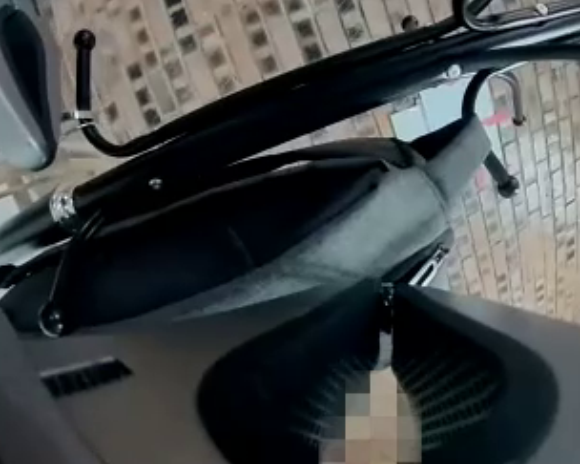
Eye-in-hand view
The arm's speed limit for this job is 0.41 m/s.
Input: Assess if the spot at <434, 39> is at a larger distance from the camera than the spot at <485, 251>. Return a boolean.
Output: False
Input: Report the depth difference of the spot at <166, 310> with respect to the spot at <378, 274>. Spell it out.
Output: Twenty-six millimetres.
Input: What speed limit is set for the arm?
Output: 0.41 m/s
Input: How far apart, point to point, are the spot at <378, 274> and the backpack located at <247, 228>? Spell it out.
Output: Sixty-six millimetres.
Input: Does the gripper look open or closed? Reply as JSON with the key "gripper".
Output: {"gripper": "closed"}
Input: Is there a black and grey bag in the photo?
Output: Yes, a black and grey bag is in view.
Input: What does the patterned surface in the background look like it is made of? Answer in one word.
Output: Bricks
